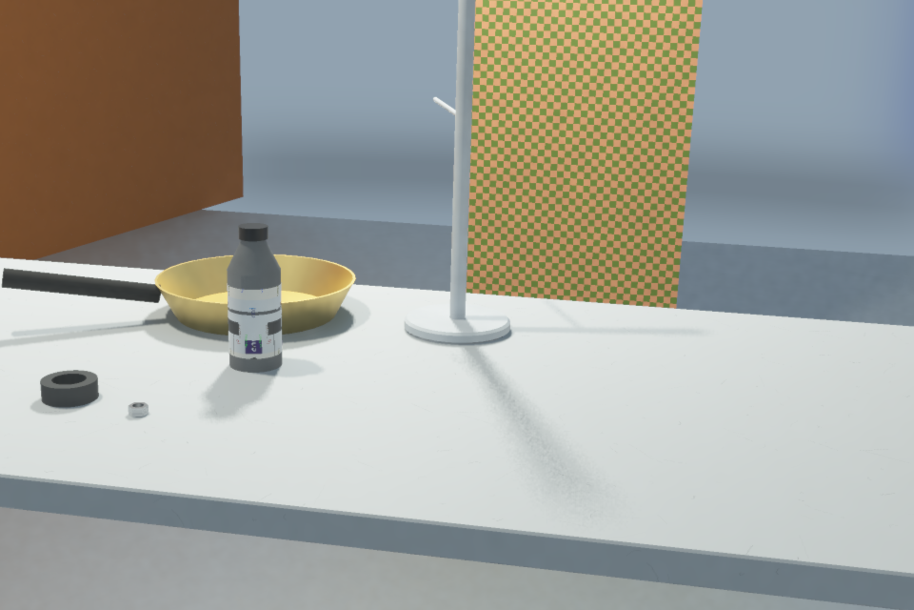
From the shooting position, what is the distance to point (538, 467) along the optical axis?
3.111 ft

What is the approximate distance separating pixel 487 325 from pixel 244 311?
0.978ft

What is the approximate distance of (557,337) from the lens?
51.32 inches

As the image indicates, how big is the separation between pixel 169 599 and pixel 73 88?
3.297 m

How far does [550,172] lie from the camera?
10.148 ft

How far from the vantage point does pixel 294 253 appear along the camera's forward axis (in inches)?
199.38

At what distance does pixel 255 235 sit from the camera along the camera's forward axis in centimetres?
113.1

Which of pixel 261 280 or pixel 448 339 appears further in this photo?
pixel 448 339

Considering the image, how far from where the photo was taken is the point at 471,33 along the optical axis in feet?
4.023

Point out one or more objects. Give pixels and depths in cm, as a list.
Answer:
- nut [138,409]: 102.9 cm

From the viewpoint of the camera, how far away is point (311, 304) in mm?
1274

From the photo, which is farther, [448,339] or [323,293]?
[323,293]

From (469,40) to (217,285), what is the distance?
0.466 m

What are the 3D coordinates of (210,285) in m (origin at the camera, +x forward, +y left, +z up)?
(1.428, 0.315, 0.025)

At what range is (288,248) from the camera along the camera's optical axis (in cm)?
515.1

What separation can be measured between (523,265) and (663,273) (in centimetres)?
39.3

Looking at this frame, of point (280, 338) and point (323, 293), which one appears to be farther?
point (323, 293)

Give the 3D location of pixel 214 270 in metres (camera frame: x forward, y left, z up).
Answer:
(1.438, 0.313, 0.045)
